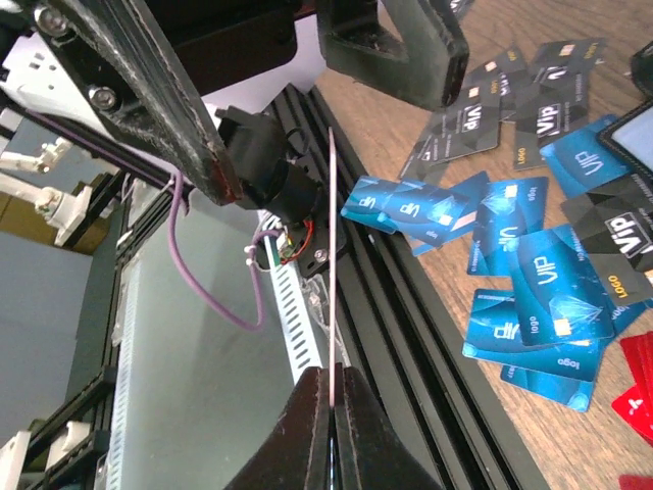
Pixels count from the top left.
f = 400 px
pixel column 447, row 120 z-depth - 407 mm
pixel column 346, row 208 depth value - 457 mm
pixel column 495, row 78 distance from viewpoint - 388 mm
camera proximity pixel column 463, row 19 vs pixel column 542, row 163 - pixel column 542, row 163
